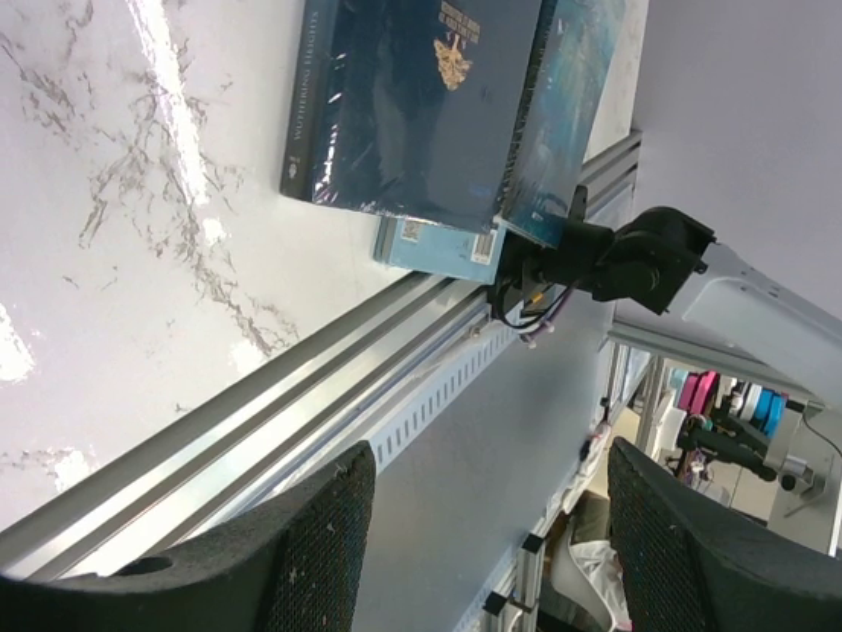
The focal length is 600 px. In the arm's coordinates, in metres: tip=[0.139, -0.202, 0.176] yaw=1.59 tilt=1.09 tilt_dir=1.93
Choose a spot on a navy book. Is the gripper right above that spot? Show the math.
Navy book: pixel (410, 84)
Spot straight below the gripper: (86, 297)
Error right in the image ≈ 0.168 m
Error up in the image ≈ 0.054 m
Image right, in the arm's axes = (cos(yaw), sin(yaw)) = (cos(1.59), sin(1.59)) = (-0.019, 1.000)
Image up, in the arm's axes = (-sin(yaw), cos(yaw)) = (-1.000, -0.019)
Move = error right * image right + error up * image up = 0.168 * (-0.019, 1.000) + 0.054 * (-1.000, -0.019) = (-0.057, 0.167) m
New position = tip + move = (0.139, -0.202) + (-0.057, 0.167) = (0.082, -0.035) m
Length of the move = sqrt((-0.057)^2 + 0.167^2) = 0.176 m
Lined up (within 0.02 m)? 0.176 >= 0.02, so no
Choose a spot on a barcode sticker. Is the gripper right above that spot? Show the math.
Barcode sticker: pixel (483, 259)
Spot straight below the gripper: (86, 297)
Error right in the image ≈ 0.276 m
Error up in the image ≈ -0.085 m (measured parallel to the ground, though from here the point appears above the landing spot)
Image right, in the arm's axes = (cos(yaw), sin(yaw)) = (cos(1.59), sin(1.59)) = (-0.019, 1.000)
Image up, in the arm's axes = (-sin(yaw), cos(yaw)) = (-1.000, -0.019)
Move = error right * image right + error up * image up = 0.276 * (-0.019, 1.000) + (-0.085) * (-1.000, -0.019) = (0.080, 0.278) m
New position = tip + move = (0.139, -0.202) + (0.080, 0.278) = (0.219, 0.076) m
Length of the move = sqrt(0.080^2 + 0.278^2) = 0.289 m
Lined up (within 0.02 m)? 0.289 >= 0.02, so no
